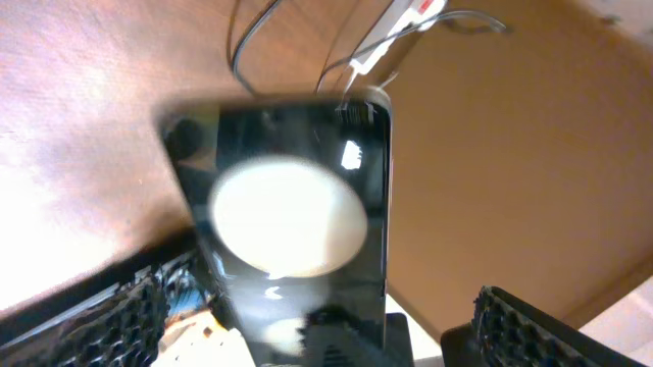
5 cm forward along the gripper axis — would that still leave it short of the glossy black phone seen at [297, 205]? Write 1 for yes and 0 for no.
0
Tell me the sideways offset of the glossy black phone relative to the end effector.
1.0 cm to the left.
